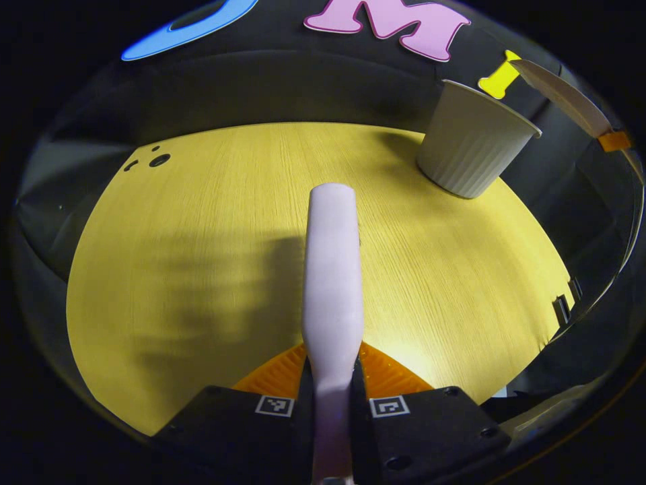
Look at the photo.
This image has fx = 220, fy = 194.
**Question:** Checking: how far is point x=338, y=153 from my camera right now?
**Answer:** 36.0 cm.

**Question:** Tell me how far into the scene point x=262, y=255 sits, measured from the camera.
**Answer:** 22.9 cm.

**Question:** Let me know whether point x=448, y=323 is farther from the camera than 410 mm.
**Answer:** No.

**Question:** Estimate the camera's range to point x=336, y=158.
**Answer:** 34.8 cm.

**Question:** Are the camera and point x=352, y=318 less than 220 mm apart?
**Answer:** Yes.

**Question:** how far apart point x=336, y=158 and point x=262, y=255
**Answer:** 23.4 cm.

